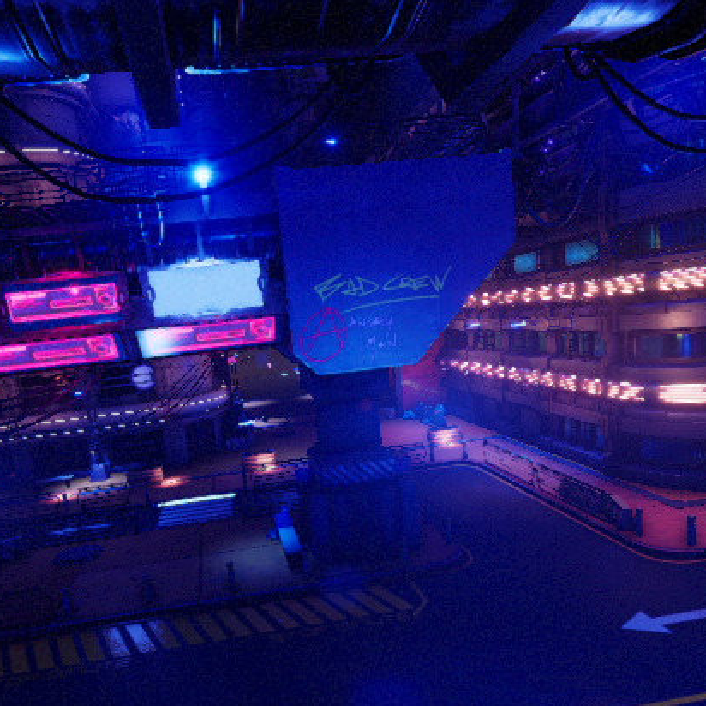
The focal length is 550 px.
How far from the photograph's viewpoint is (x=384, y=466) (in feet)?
68.5

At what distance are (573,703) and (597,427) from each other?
19.4 meters

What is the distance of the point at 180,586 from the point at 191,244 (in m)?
12.0

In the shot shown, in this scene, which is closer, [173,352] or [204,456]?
[173,352]

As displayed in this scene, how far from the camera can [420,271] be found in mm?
17720

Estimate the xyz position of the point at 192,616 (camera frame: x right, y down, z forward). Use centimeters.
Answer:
(-533, 875, 1688)

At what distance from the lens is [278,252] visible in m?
17.0

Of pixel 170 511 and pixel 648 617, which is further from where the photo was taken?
pixel 170 511

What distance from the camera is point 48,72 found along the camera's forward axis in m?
2.37

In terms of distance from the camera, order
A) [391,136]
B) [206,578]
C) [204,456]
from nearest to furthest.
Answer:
[206,578] → [391,136] → [204,456]

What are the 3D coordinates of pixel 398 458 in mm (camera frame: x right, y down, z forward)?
(2502, 6332, 32494)

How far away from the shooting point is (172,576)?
19382 millimetres

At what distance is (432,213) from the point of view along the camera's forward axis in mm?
17725

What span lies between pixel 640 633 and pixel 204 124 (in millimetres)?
41191

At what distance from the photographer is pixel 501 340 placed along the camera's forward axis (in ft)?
127

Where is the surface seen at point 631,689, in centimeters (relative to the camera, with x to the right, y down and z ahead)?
(644, 794, 1311)

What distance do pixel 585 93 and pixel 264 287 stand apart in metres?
10.6

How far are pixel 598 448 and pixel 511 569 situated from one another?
42.4 ft

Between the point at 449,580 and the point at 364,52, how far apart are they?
61.5ft

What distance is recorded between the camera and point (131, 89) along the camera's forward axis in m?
44.5

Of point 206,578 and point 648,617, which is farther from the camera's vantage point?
point 206,578

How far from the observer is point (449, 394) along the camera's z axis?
155 ft

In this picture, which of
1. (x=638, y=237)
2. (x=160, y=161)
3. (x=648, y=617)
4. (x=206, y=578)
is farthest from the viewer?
(x=638, y=237)
